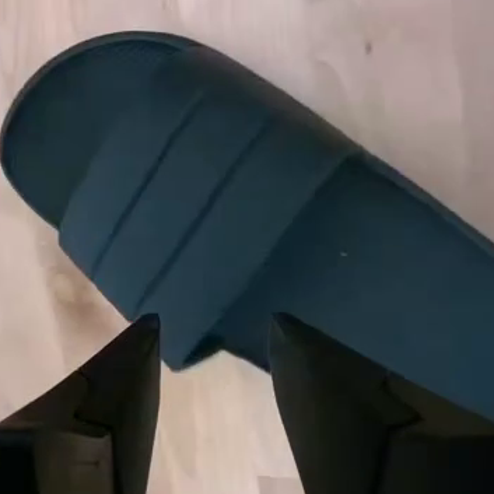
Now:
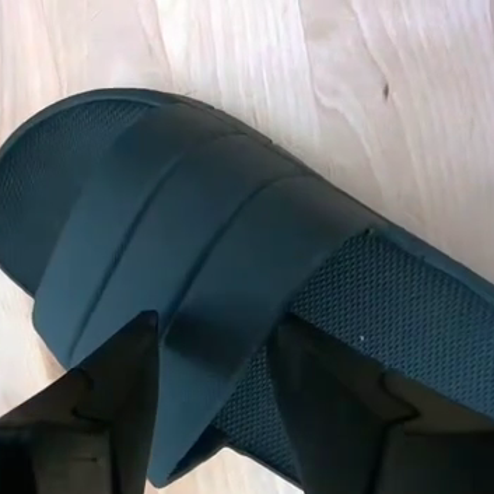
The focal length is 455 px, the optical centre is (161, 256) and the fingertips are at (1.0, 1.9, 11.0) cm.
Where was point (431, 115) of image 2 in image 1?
[404, 70]
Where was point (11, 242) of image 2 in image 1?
[35, 176]
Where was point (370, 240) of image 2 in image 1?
[353, 164]
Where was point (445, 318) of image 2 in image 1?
[419, 242]
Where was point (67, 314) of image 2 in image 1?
[93, 236]
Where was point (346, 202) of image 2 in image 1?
[336, 130]
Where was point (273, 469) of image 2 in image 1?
[264, 370]
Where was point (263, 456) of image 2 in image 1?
[256, 359]
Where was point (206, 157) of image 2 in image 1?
[225, 89]
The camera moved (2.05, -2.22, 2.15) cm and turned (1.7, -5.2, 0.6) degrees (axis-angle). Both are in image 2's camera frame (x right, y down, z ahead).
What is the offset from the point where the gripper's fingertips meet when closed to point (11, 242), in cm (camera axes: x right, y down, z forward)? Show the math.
In image 1: (35, 176)
Lens distortion: small
Without the rotation = (35, 176) rotated by (-1.7, 5.2, -0.6) degrees = (78, 192)
Shift in x = 78 - 11 = 67 px
Pixels from centre = 78 - 161 = -83 px
Depth = (focal length × move right - pixels from centre × move ahead) / shift = (455 × 2.05 - (-83) × 2.15) / 67 = (932.75 - (-178.45)) / 67 = 1111.2 / 67 = 16.6 cm
Right of the camera = (x - centre x) × depth / focal length = (11 - 161) × 16.6 / 455 = -5.5 cm
Down from the camera = (y - centre y) × depth / focal length = (242 - 256) × 16.6 / 455 = -0.5 cm
From the fingertips = (right, down, depth) - fingertips = (-5.5, -0.5, 16.6) - (1.0, 1.9, 11.0) = (-6.5, -2.4, 5.6) cm
Between the fingers? no
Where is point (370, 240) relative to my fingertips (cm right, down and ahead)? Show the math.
In image 1: (353, 164)
Lens distortion: small
Without the rotation = (353, 164) rotated by (-1.7, 5.2, -0.6) degrees = (401, 172)
Shift in y = 172 - 240 = -68 px
Pixels from centre = 172 - 256 = -84 px
Depth = (focal length × move down - pixels from centre × move ahead) / shift = (455 × (-2.22) - (-84) × 2.15) / (-68) = (-1010.1 - (-180.6)) / (-68) = -829.5 / (-68) = 12.2 cm
Right of the camera = (x - centre x) × depth / focal length = (370 - 161) × 12.2 / 455 = 5.6 cm
Down from the camera = (y - centre y) × depth / focal length = (240 - 256) × 12.2 / 455 = -0.4 cm
From the fingertips = (right, down, depth) - fingertips = (5.6, -0.4, 12.2) - (1.0, 1.9, 11.0) = (4.6, -2.3, 1.2) cm
Between the fingers? no
